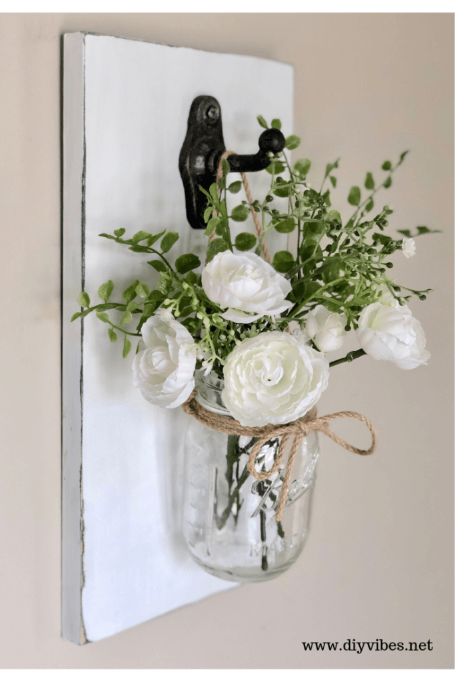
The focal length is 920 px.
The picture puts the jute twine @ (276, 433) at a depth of 53 centimeters.
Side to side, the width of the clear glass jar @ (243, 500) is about 9 centimeters.
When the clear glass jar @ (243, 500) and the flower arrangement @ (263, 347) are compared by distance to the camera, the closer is the flower arrangement.
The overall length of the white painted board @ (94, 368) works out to 36 centimeters.
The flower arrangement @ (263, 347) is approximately 25 centimeters in width.
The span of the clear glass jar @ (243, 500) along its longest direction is 14 centimeters.
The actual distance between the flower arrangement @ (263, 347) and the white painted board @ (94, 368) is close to 11 centimeters.
